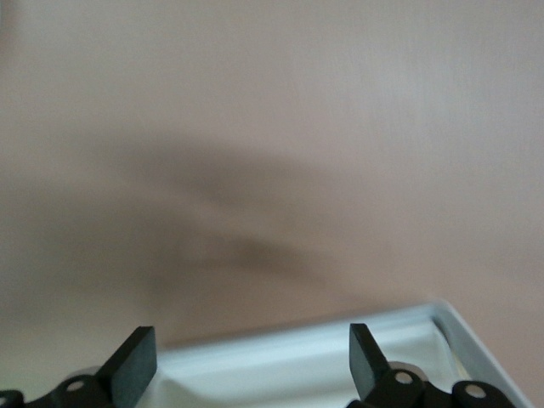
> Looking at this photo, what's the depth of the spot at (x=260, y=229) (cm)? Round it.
28 cm.
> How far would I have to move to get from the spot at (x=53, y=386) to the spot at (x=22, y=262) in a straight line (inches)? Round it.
6 in.
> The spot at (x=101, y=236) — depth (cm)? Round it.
30 cm.
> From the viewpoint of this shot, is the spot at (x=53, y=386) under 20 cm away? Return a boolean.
False
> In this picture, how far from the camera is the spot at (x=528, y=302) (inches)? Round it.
11 in.
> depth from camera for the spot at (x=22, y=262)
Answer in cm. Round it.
31 cm.
